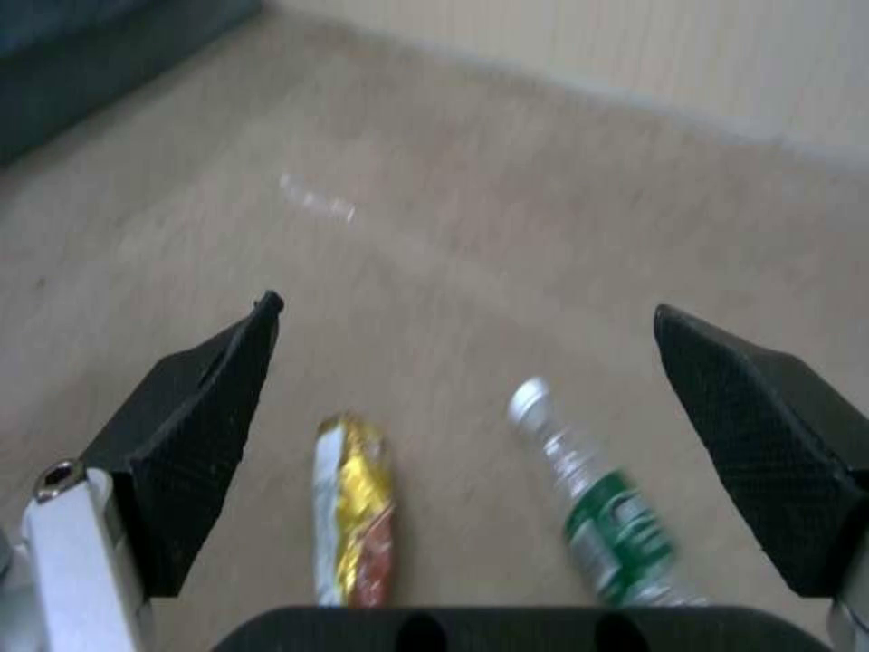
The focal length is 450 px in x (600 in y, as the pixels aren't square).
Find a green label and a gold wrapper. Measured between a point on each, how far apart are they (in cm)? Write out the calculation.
Green label: pixel (616, 537), depth ≈ 28.4 cm
Gold wrapper: pixel (360, 503), depth ≈ 30.6 cm
Difference in the image plane ≈ 16.7 cm
Depth difference = 30.6 − 28.4 = 2.2 cm
Total distance = √(difference in the image plane² + depth difference²) = √(16.7² + 2.2²) = 16.8 cm
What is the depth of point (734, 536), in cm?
32.5
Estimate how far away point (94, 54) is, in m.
0.694
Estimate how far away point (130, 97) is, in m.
0.726
